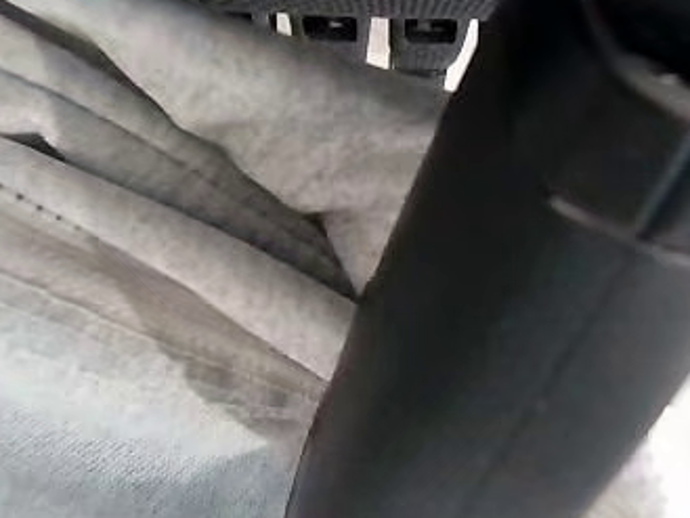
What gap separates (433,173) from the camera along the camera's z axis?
66 millimetres

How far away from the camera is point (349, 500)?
84mm

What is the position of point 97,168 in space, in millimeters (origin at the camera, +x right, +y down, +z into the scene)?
(-33, -12, 89)

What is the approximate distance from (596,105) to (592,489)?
0.157ft

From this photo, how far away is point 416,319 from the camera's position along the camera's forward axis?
70 mm

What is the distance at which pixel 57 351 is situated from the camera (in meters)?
0.094

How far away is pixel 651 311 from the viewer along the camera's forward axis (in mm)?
58

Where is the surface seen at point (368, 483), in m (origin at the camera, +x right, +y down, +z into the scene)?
(0.003, 0.028, 0.081)

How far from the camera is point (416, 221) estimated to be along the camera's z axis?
6.9cm

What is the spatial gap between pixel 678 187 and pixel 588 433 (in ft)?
0.100

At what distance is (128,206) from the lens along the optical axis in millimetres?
89

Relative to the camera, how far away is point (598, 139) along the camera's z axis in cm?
5.1

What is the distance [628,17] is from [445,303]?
0.032 meters

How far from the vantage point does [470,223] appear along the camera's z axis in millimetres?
62

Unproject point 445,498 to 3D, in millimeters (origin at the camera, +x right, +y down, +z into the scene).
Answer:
(12, 29, 77)
